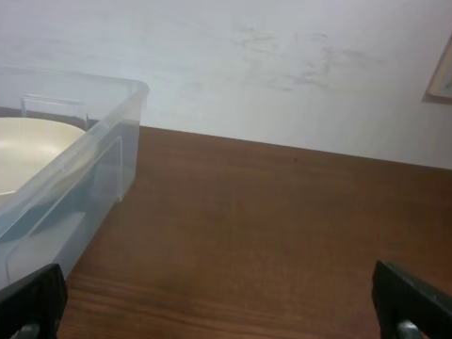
Prompt: How far is the container at x=36, y=234 laterally from where the fingertips are, in centimetres? Roughly is fine. Tell me briefly.
Response: The arm's lateral step to align the jaws with the container at x=36, y=234 is 12cm left.

Prompt: How far away along the pointing direction is the container at x=36, y=234 from the gripper fingertips, in centimetres? Roughly is fine. Tell me briefly.
Response: The approach-axis offset between the TCP and the container at x=36, y=234 is 10cm.

